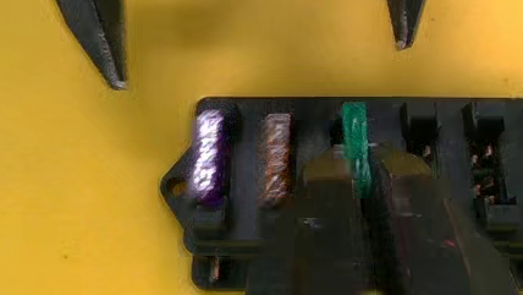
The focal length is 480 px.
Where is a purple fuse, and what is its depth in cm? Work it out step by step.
Position in the image: (209, 169)
Edges: (205, 204), (213, 111)
Span in pixels = √((213 − 205)² + (204 − 111)²) = 93 px
Real span ≈ 2.2 cm
Distance from the camera = focal length × real span ÷ span in pixels = 480 × 2.2 ÷ 93 = 11.4 cm
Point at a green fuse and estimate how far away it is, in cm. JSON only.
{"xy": [353, 110], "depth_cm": 10.4}
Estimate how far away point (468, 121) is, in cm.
11.7
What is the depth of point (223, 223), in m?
0.104
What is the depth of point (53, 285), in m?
0.124
